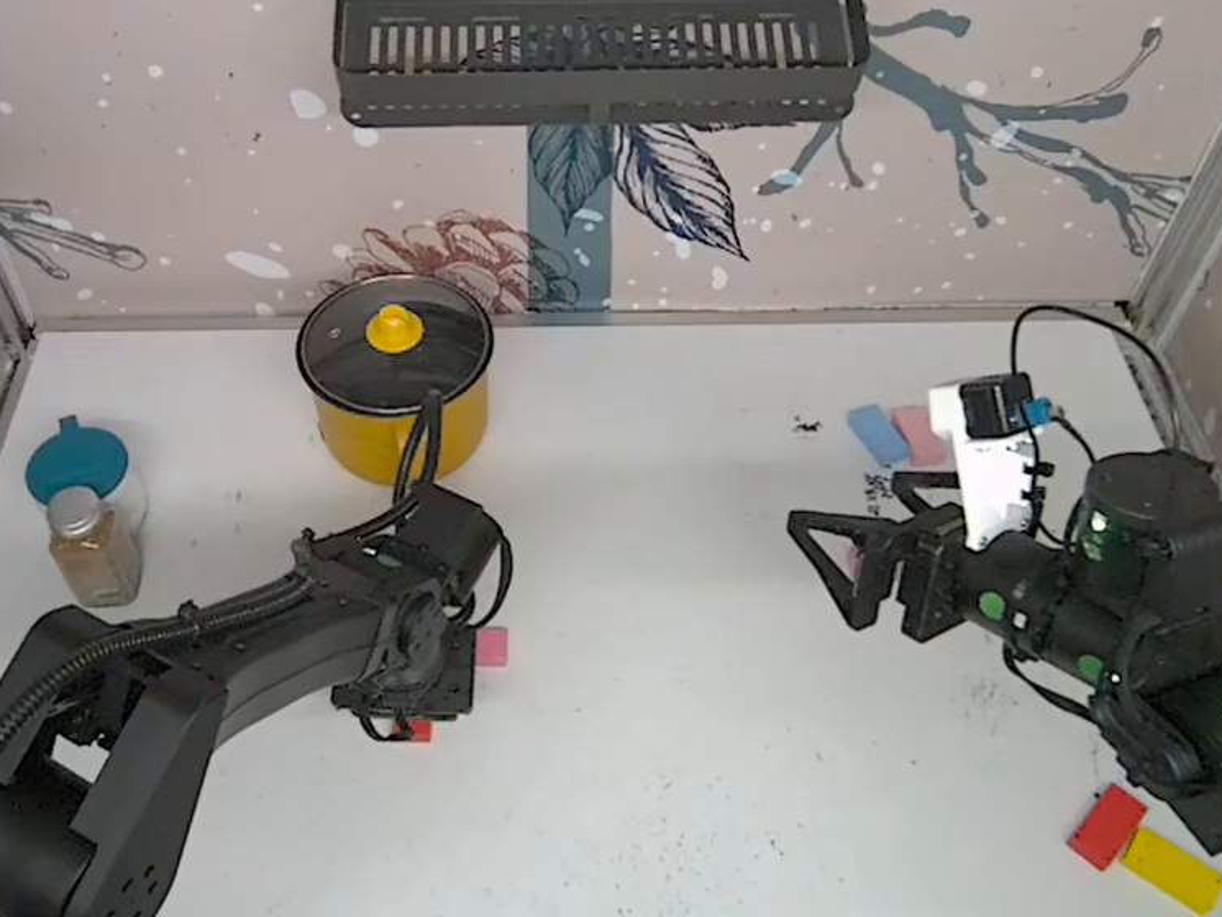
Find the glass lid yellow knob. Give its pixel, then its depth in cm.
(378, 345), 103.5 cm
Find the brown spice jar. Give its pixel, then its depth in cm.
(95, 537), 96.4 cm
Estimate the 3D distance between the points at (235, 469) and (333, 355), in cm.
14.3
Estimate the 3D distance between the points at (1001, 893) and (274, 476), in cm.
68.7
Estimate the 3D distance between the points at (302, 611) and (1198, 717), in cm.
42.7
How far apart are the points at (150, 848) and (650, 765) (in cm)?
50.6
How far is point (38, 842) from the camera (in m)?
0.486
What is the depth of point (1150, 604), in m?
0.561
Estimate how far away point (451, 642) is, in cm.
87.2
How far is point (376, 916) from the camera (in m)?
0.858
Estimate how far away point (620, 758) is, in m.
0.931
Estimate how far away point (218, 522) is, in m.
1.081
